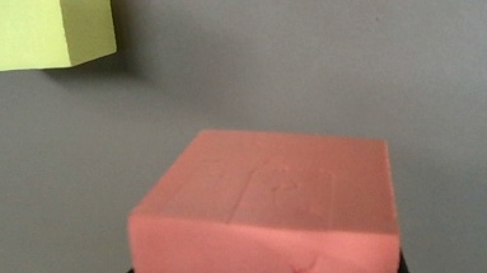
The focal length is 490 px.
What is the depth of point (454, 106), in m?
0.331
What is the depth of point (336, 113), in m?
0.335
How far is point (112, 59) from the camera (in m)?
0.332
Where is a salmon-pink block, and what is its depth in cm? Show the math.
Pixel: (265, 238)
Edge pixels: (132, 255), (398, 255)
Size in pixels = 398 - 132 = 266 px
Actual size ≈ 6.1 cm
Depth = focal length × actual size / size in pixels = 490 × 6.1 / 266 = 11.2 cm
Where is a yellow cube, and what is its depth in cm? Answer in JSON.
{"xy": [36, 13], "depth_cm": 26.7}
